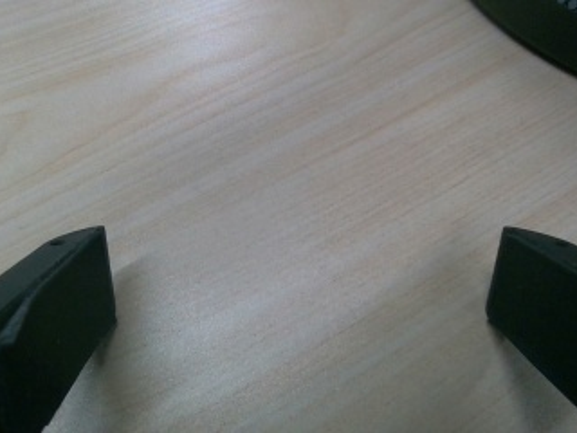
the spot at 392,410 compared to the spot at 345,67, nearer	The spot at 392,410.
3D distance between the spot at 527,139 and the spot at 392,410	116 mm.
estimated depth of the spot at 527,139	160 mm.
the spot at 453,289 distance from lens	131 mm.
